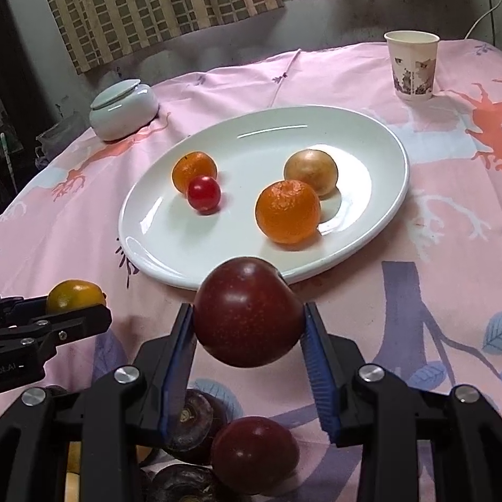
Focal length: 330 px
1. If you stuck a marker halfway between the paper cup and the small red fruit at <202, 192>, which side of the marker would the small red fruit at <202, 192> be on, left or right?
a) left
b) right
a
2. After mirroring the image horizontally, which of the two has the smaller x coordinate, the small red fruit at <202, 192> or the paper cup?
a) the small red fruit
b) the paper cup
b
